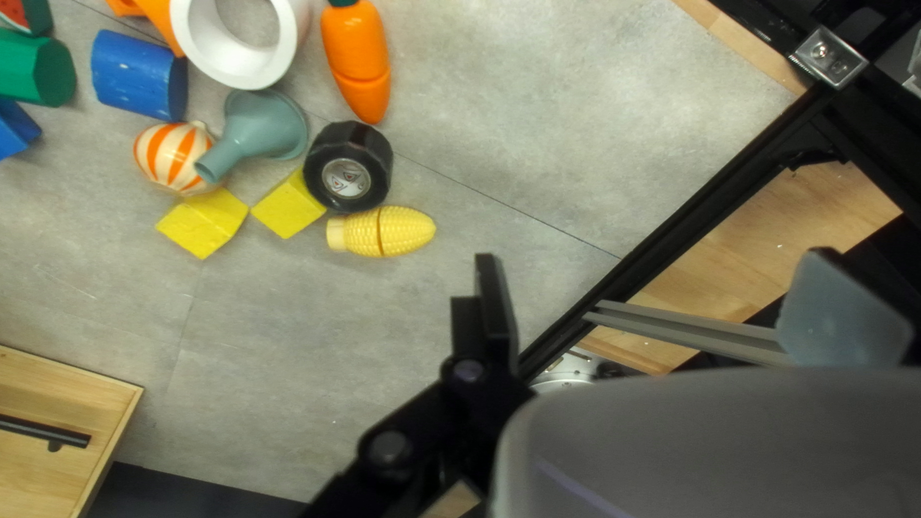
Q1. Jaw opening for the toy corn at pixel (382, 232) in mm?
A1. approximately 35 mm

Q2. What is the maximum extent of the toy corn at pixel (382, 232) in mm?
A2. approximately 80 mm

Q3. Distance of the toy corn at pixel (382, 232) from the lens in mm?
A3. approximately 362 mm

